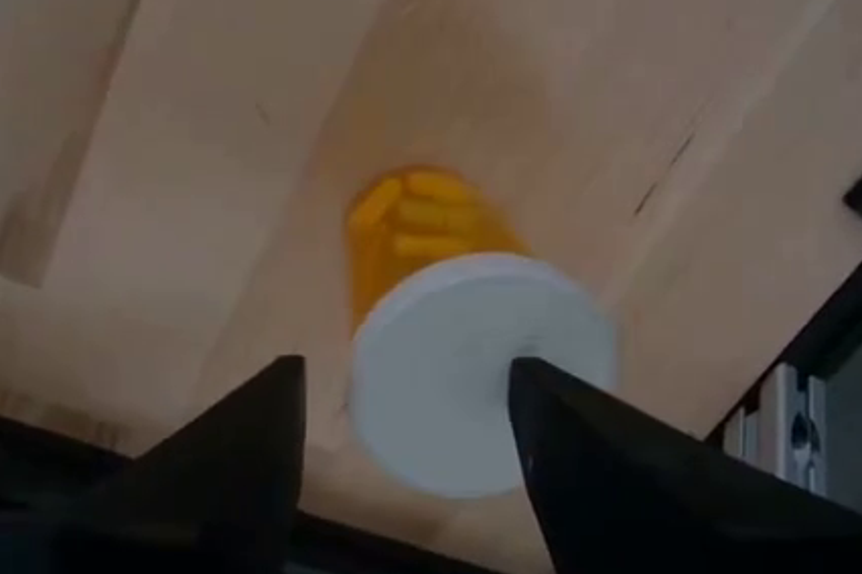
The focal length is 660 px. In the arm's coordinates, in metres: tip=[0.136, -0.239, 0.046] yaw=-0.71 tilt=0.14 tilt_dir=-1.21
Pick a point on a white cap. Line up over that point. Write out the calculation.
White cap: pixel (489, 309)
Going straight down, the gripper lands at: (417, 388)
Offset right in the picture ~ 0.008 m
Offset up in the picture ~ 0.018 m
Picture right, in the arm's axes = (cos(yaw), sin(yaw)) = (cos(-0.71), sin(-0.71)) = (0.758, -0.652)
Picture up, in the arm's axes = (-sin(yaw), cos(yaw)) = (0.652, 0.758)
Move = offset right * picture right + offset up * picture up = 0.008 * (0.758, -0.652) + 0.018 * (0.652, 0.758) = (0.018, 0.008) m
New position = tip + move = (0.136, -0.239) + (0.018, 0.008) = (0.154, -0.231) m
Length of the move = sqrt(0.018**2 + 0.008**2) = 0.01970 m
Already lined up (within 0.02 m)? 0.01970 < 0.02, so yes
